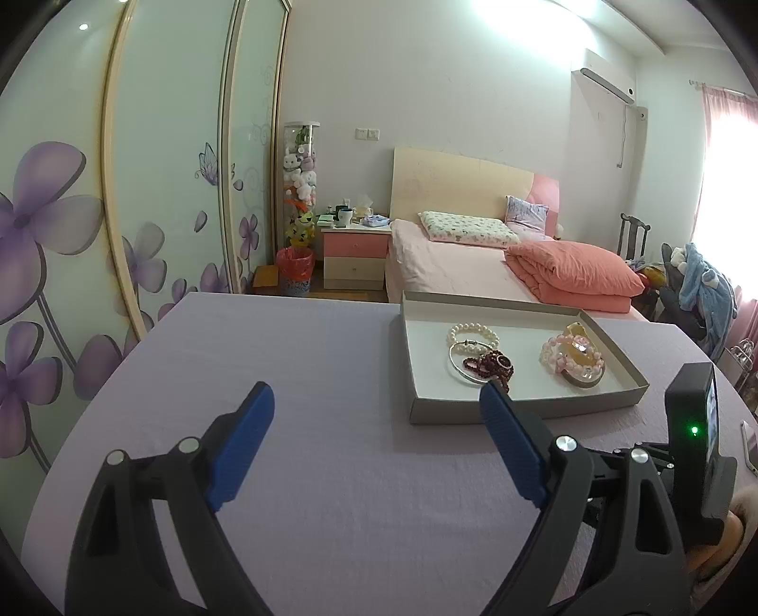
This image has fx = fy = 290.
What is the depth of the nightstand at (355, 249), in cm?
201.2
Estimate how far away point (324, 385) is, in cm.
28.5
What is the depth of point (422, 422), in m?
0.246
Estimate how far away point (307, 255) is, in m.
1.952
